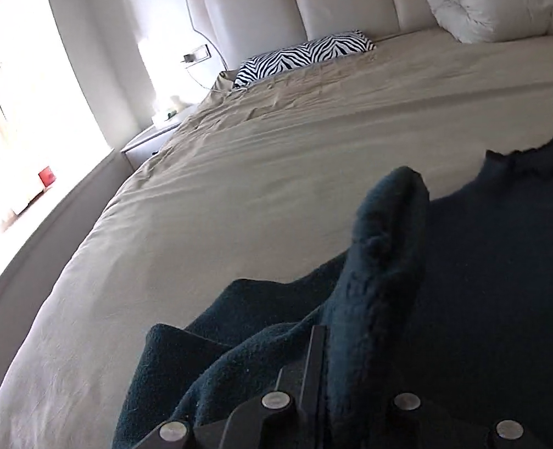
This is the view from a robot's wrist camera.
Which lies at a shorter distance from the camera: the beige sheet at pixel x=282, y=175 or the spot at pixel x=519, y=330? The spot at pixel x=519, y=330
What's the z-distance of the zebra-print pillow at pixel x=305, y=57 from the camera? Roughly 125.3 centimeters
Depth of the spot at pixel x=169, y=164 from the viewer? Roughly 64.9 centimeters
